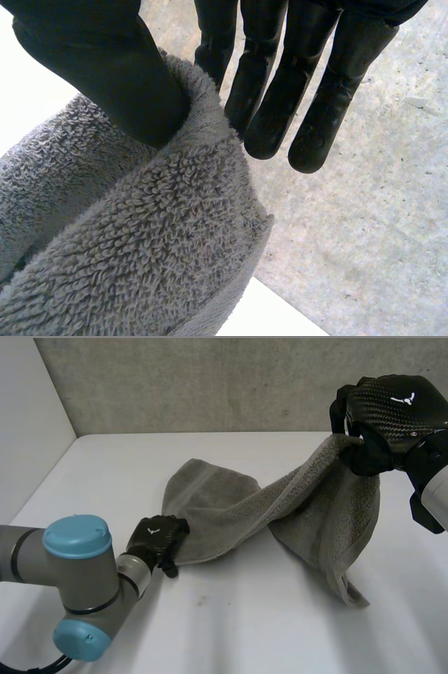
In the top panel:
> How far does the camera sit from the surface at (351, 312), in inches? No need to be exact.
26 inches
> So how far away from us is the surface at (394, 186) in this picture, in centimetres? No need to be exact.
63 centimetres
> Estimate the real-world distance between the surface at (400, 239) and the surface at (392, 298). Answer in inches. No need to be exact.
5 inches
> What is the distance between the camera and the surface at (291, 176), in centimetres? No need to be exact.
72 centimetres
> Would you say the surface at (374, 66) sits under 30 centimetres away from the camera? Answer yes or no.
No
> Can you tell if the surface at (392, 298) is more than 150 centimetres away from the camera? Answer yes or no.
No
